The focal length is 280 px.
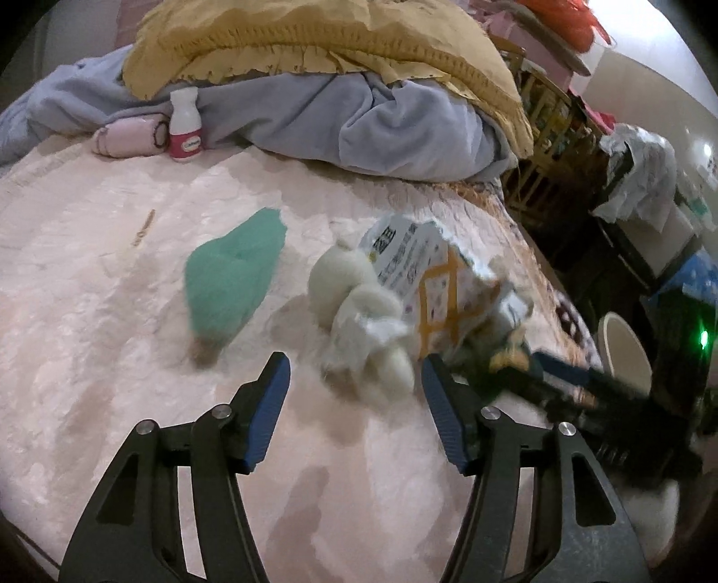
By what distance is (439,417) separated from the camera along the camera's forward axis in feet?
0.29

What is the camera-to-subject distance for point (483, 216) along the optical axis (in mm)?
334

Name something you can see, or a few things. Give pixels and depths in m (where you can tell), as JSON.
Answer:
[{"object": "torn printed box", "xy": [422, 269], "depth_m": 0.200}, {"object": "pale bin", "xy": [624, 354]}, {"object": "white plush toy", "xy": [363, 322], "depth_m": 0.153}]

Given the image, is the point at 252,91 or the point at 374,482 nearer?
the point at 374,482

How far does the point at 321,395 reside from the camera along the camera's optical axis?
0.17m

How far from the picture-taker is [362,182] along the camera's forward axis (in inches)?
13.37

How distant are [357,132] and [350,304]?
0.21 metres

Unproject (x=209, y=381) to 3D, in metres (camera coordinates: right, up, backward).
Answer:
(-0.096, -0.058, -0.158)

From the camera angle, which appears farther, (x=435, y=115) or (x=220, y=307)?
(x=435, y=115)

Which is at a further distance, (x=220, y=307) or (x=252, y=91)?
(x=252, y=91)

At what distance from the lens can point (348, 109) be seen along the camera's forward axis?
272mm

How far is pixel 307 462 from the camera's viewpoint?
0.457 feet

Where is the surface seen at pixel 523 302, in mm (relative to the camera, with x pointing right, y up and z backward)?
(137, -8, -195)

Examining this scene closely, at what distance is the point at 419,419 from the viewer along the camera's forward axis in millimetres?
169

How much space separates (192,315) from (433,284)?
0.16 m

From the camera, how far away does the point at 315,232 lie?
27.2 cm

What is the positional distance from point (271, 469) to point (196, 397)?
0.07m

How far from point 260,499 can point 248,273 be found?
0.475 ft
